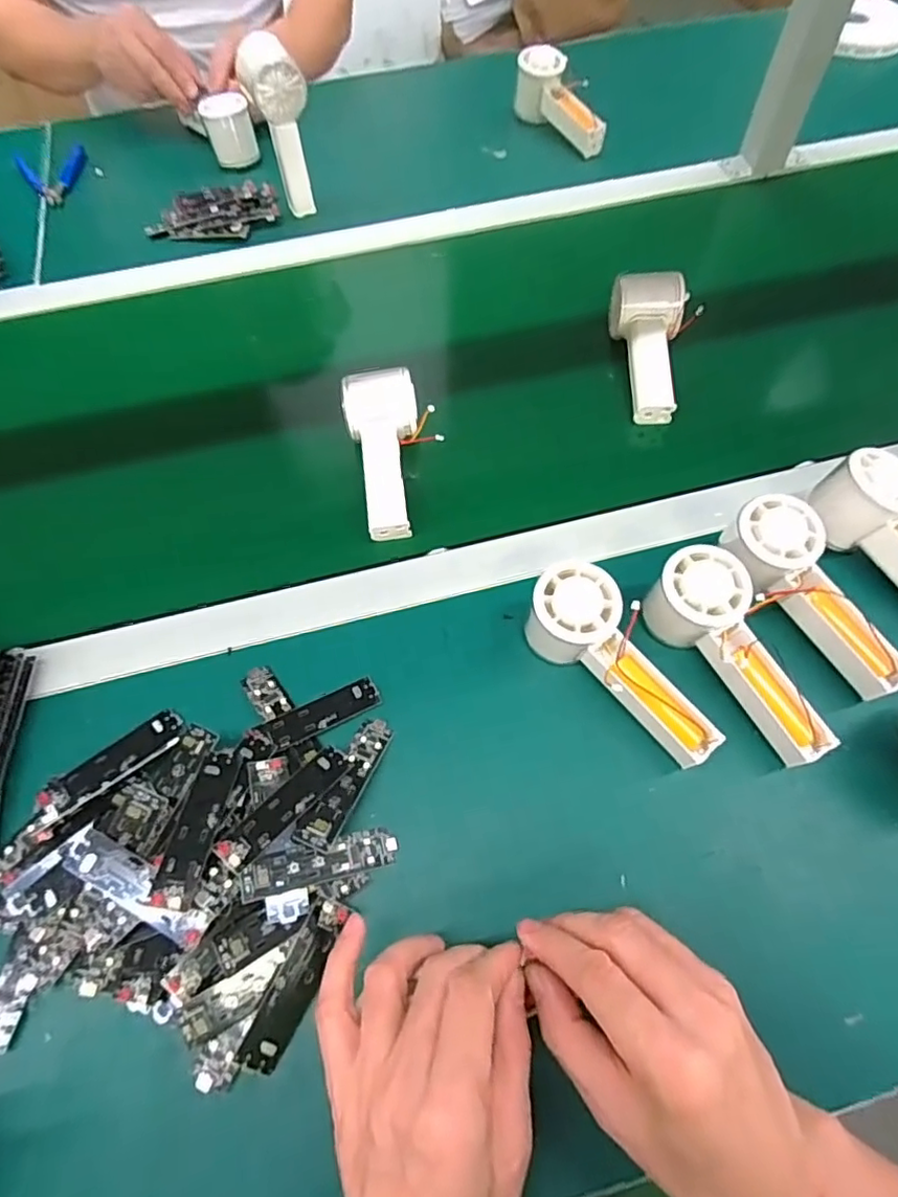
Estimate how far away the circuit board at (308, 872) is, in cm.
35.7
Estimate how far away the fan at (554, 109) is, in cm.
73.1
